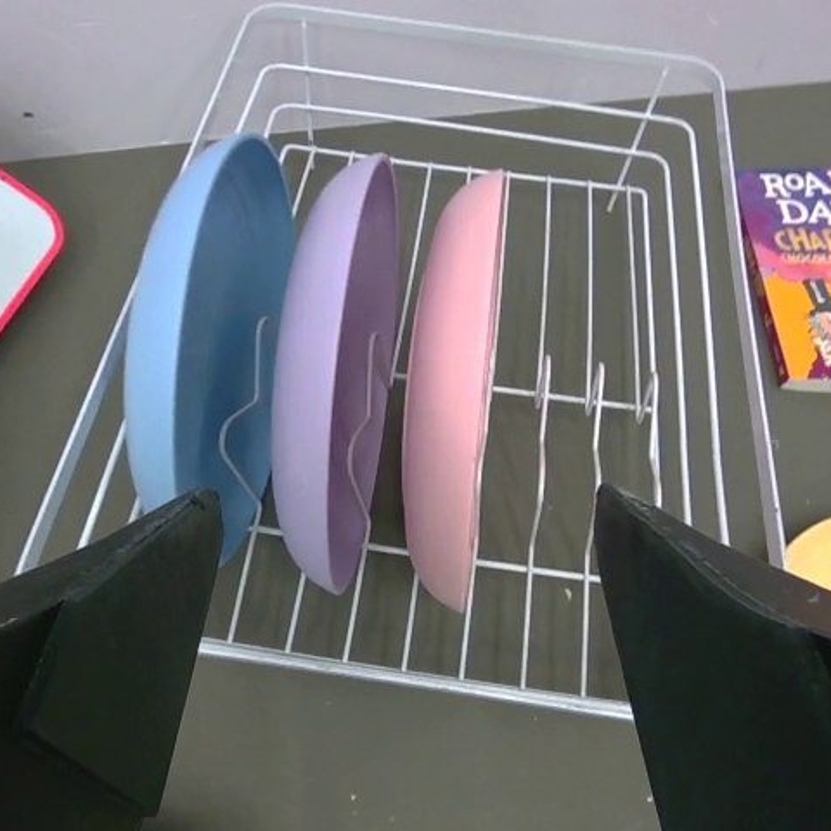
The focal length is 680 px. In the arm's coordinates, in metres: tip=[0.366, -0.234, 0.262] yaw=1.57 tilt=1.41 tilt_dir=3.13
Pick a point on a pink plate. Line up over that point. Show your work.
Pink plate: at (457, 295)
Going straight down, the gripper lands at: (375, 687)
Gap right in the image ≈ 0.021 m
Gap up in the image ≈ 0.094 m
Image right, in the arm's axes = (cos(yaw), sin(yaw)) = (cos(1.57), sin(1.57)) = (0.001, 1.000)
Image up, in the arm's axes = (-sin(yaw), cos(yaw)) = (-1.000, 0.001)
Move = gap right * image right + gap up * image up = 0.021 * (0.001, 1.000) + 0.094 * (-1.000, 0.001) = (-0.094, 0.021) m
Target = tip + move = (0.366, -0.234) + (-0.094, 0.021) = (0.272, -0.213) m
Distance to move = sqrt((-0.094)^2 + 0.021^2) = 0.096 m
Lined up before moving (within 0.02 m)? 0.096 >= 0.02, so no
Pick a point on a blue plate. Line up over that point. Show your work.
Blue plate: at (231, 277)
Going straight down, the gripper lands at: (375, 687)
Gap right in the image ≈ -0.077 m
Gap up in the image ≈ 0.164 m
Image right, in the arm's axes = (cos(yaw), sin(yaw)) = (cos(1.57), sin(1.57)) = (0.001, 1.000)
Image up, in the arm's axes = (-sin(yaw), cos(yaw)) = (-1.000, 0.001)
Move = gap right * image right + gap up * image up = -0.077 * (0.001, 1.000) + 0.164 * (-1.000, 0.001) = (-0.164, -0.077) m
Target = tip + move = (0.366, -0.234) + (-0.164, -0.077) = (0.202, -0.311) m
Distance to move = sqrt((-0.164)^2 + (-0.077)^2) = 0.181 m
Lined up before moving (within 0.02 m)? 0.181 >= 0.02, so no
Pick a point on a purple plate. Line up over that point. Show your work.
Purple plate: at (340, 319)
Going straight down, the gripper lands at: (375, 687)
Gap right in the image ≈ -0.019 m
Gap up in the image ≈ 0.087 m
Image right, in the arm's axes = (cos(yaw), sin(yaw)) = (cos(1.57), sin(1.57)) = (0.001, 1.000)
Image up, in the arm's axes = (-sin(yaw), cos(yaw)) = (-1.000, 0.001)
Move = gap right * image right + gap up * image up = -0.019 * (0.001, 1.000) + 0.087 * (-1.000, 0.001) = (-0.087, -0.019) m
Target = tip + move = (0.366, -0.234) + (-0.087, -0.019) = (0.279, -0.253) m
Distance to move = sqrt((-0.087)^2 + (-0.019)^2) = 0.089 m
Lined up before moving (within 0.02 m)? 0.089 >= 0.02, so no
